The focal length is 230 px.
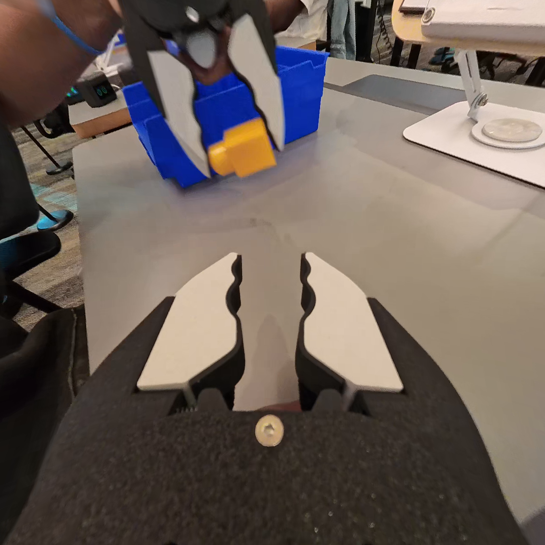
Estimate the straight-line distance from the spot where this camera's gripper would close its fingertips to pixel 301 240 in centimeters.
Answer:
12.4

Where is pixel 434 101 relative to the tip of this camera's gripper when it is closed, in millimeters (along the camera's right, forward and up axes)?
(296, 274, 302)

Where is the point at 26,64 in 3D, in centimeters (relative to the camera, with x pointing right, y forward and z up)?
(-26.6, 24.7, 22.5)

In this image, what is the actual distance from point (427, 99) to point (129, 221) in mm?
566

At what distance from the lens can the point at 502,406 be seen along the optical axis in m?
0.147

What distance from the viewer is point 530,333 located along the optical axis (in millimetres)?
169

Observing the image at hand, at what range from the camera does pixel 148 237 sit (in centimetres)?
30.4

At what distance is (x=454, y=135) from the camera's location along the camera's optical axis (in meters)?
0.336

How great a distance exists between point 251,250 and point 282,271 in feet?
0.161

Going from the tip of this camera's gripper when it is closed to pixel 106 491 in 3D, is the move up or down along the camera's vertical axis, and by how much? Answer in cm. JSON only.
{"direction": "down", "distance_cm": 4.9}

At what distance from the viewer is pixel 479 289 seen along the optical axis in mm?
195

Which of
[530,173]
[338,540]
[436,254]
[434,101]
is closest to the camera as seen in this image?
[338,540]

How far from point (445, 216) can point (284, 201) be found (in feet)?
0.608

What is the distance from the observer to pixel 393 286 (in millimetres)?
209

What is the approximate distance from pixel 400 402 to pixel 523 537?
0.025 metres

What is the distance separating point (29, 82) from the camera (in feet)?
0.855

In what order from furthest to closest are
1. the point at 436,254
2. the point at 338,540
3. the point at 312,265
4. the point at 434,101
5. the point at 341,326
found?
the point at 434,101 > the point at 436,254 > the point at 312,265 > the point at 341,326 > the point at 338,540

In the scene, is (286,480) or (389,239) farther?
(389,239)

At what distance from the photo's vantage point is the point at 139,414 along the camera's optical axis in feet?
0.182

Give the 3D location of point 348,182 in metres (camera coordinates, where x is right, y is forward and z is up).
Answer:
(0.103, 0.312, 0.123)

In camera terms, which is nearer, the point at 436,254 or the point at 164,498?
the point at 164,498

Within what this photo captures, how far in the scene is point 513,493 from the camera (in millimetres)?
124

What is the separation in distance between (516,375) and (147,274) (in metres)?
0.334

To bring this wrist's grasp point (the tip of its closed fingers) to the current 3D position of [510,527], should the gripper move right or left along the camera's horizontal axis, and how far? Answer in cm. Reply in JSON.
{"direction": "right", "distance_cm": 4.3}

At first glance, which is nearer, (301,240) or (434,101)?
(301,240)

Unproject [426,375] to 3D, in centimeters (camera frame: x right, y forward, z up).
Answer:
(4.3, 6.4, -2.9)

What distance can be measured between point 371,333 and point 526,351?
174 millimetres
